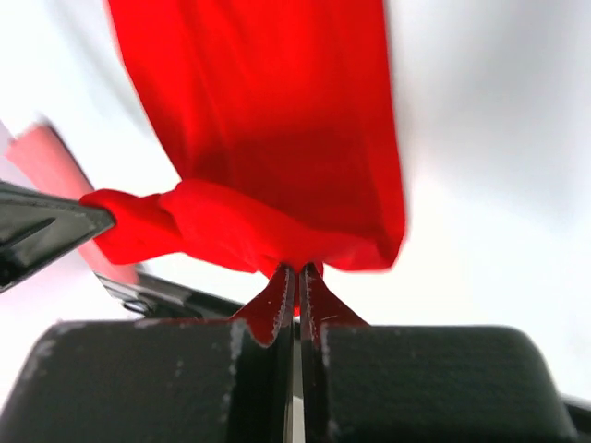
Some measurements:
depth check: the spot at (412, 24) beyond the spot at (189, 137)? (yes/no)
no
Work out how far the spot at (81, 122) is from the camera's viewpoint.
16.8 in
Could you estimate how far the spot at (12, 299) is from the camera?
27.3 in
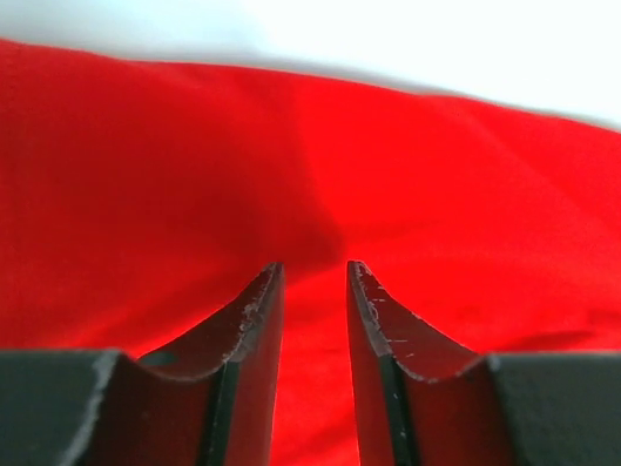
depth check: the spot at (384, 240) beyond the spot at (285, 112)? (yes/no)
yes
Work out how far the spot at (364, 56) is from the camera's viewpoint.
5.9 in
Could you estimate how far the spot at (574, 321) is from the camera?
9.7 in
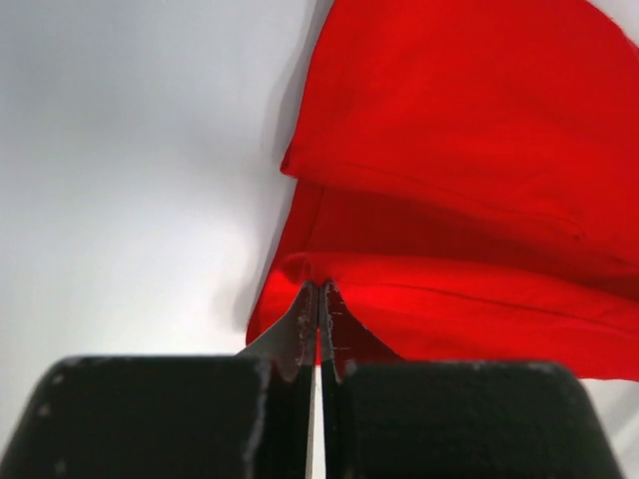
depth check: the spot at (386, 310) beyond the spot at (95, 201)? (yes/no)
yes
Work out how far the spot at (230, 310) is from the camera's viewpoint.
8.1 in
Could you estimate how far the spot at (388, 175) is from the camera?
7.4 in
